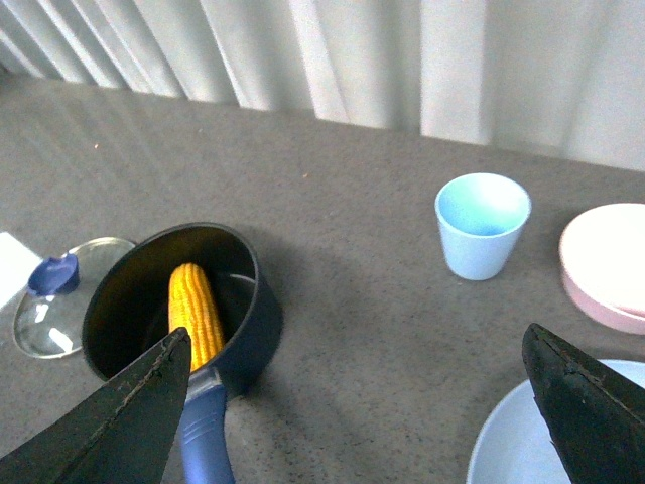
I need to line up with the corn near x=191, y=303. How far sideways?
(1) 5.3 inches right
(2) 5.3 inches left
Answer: (2) 5.3 inches left
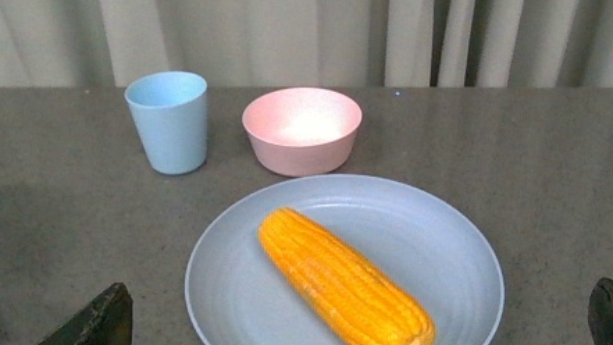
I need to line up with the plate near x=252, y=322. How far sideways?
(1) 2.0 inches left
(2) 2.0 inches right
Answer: (1) 2.0 inches left
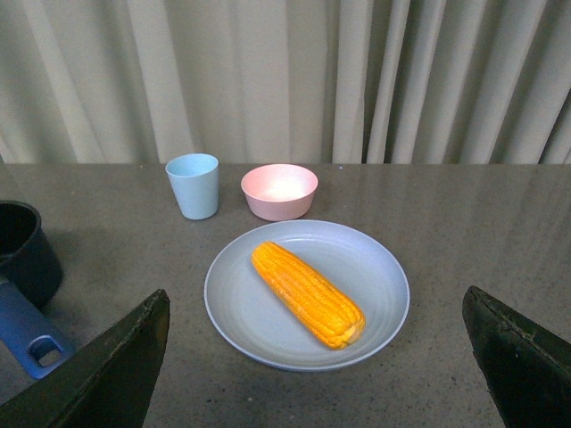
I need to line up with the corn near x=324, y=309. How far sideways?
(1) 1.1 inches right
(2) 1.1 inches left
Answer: (1) 1.1 inches right
